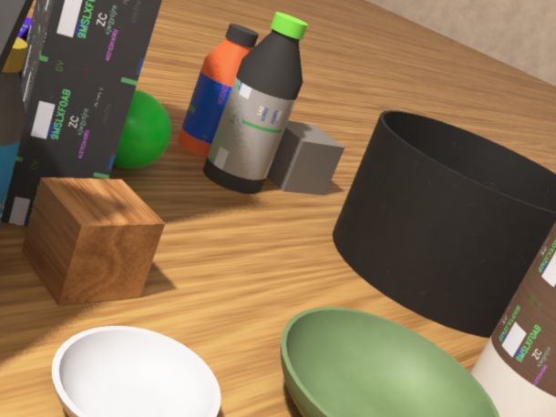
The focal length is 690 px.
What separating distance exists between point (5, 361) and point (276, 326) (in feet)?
0.57

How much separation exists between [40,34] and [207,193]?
21.4cm

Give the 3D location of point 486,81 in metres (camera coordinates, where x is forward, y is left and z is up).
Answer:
(2.411, -0.732, 0.447)

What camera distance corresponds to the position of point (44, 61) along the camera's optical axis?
0.40m

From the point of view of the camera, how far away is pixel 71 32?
39.9cm

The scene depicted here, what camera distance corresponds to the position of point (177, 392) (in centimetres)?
34.6

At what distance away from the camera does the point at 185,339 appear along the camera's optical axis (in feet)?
1.31

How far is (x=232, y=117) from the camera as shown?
613 millimetres

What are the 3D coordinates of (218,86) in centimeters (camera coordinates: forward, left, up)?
(65.7, 5.7, 11.7)

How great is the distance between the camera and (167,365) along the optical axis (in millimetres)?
354

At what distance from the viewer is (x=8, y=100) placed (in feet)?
1.17

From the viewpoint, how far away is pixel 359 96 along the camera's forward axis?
50.24 inches

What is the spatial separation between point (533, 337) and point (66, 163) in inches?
12.06

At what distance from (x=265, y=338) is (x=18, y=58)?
0.22m

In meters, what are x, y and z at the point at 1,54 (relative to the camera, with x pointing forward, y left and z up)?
(0.269, 0.108, 0.060)

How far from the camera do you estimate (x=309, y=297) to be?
50.1 centimetres

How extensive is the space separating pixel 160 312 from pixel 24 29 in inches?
11.30

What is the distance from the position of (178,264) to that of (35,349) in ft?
0.47
